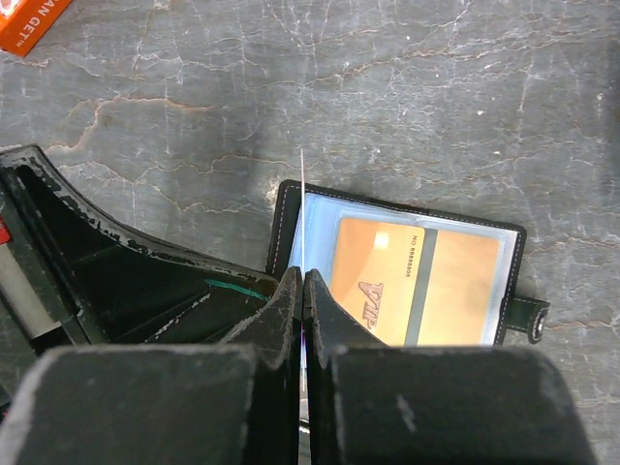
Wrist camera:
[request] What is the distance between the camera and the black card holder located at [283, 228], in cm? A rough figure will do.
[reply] 20 cm
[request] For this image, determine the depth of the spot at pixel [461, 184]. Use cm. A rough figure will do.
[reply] 23 cm
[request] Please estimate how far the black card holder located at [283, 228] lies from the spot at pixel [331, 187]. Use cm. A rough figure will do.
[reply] 6 cm
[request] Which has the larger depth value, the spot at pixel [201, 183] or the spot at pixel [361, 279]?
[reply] the spot at pixel [201, 183]
